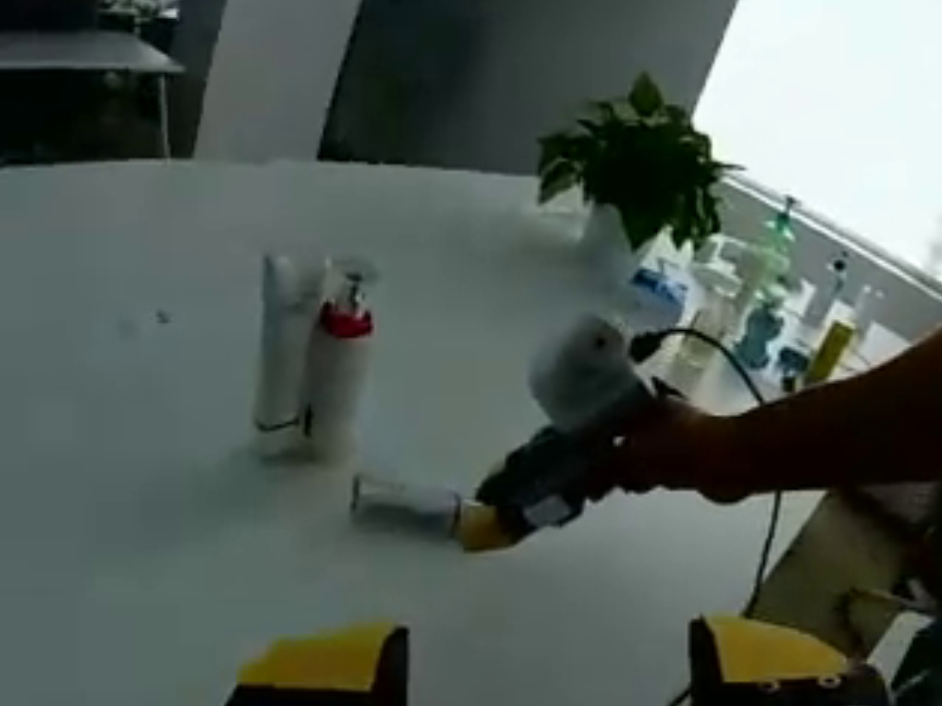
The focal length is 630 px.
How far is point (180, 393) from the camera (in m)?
0.505
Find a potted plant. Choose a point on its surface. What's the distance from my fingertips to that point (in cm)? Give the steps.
Where the fingertips would meet: pixel (528, 581), depth: about 12.4 cm
Potted plant: pixel (647, 172), depth: about 113.3 cm
Ahead = object depth - fingertip depth = 113.3 - 12.4 = 100.9 cm
Right of the fingertips: about 20.0 cm
Down from the fingertips: about -35.8 cm
Total distance = sqrt(ahead^2 + right^2 + down^2) = sqrt(100.9^2 + 20.0^2 + (-35.8)^2) = 108.9 cm
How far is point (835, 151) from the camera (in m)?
2.227
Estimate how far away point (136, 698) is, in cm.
26.0
